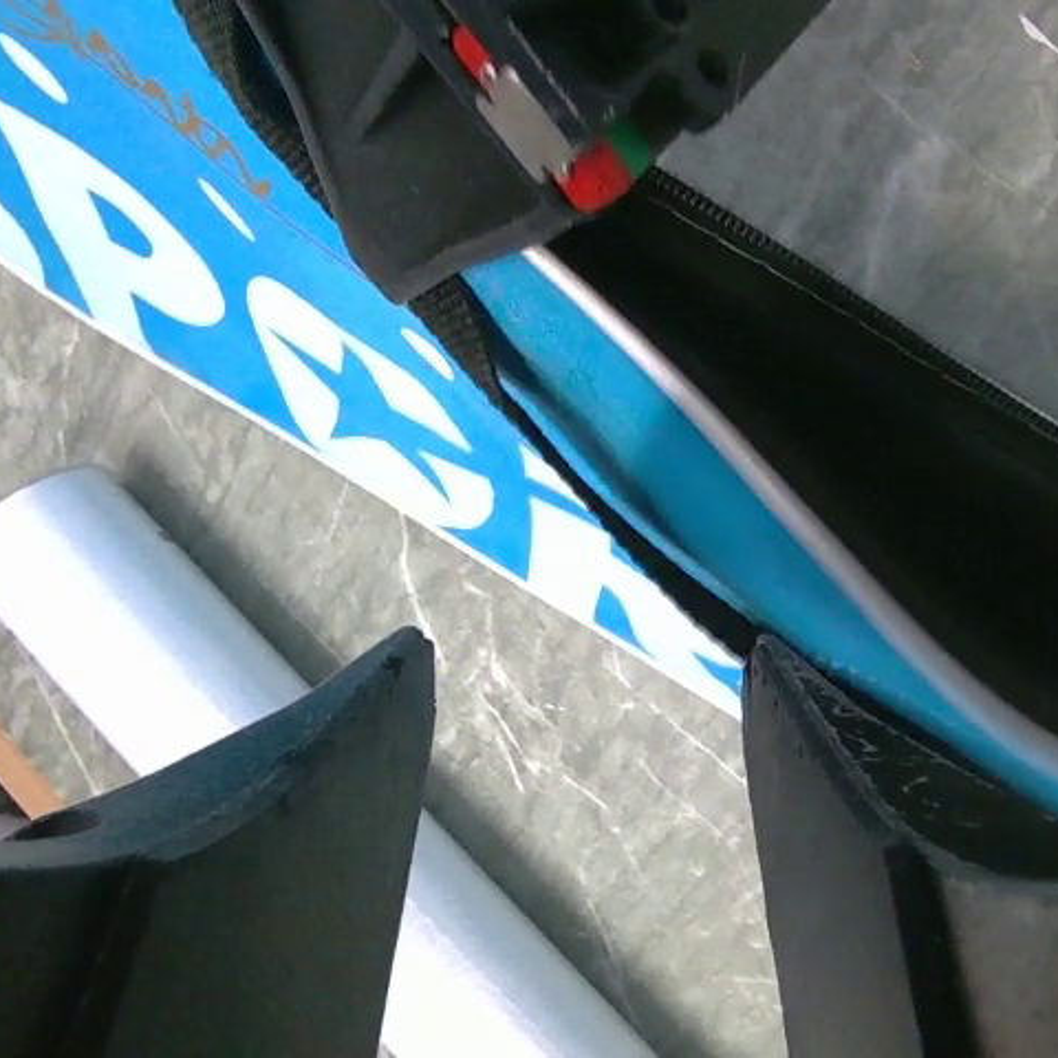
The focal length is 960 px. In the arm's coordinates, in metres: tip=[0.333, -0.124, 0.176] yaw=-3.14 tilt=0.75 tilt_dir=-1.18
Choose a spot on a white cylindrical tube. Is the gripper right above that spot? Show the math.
White cylindrical tube: at (95, 589)
Spot straight below the gripper: (784, 490)
Offset right in the picture ≈ -0.236 m
Offset up in the picture ≈ -0.044 m
Picture right, in the arm's axes = (cos(yaw), sin(yaw)) = (cos(-3.14), sin(-3.14)) = (-1.000, -0.002)
Picture up, in the arm's axes = (-sin(yaw), cos(yaw)) = (0.002, -1.000)
Move = offset right × picture right + offset up × picture up = -0.236 × (-1.000, -0.002) + (-0.044) × (0.002, -1.000) = (0.236, 0.044) m
New position = tip + move = (0.333, -0.124) + (0.236, 0.044) = (0.569, -0.080) m
Distance to move = √(0.236² + 0.044²) = 0.240 m
Lined up (within 0.02 m)? 0.240 ≥ 0.02, so no
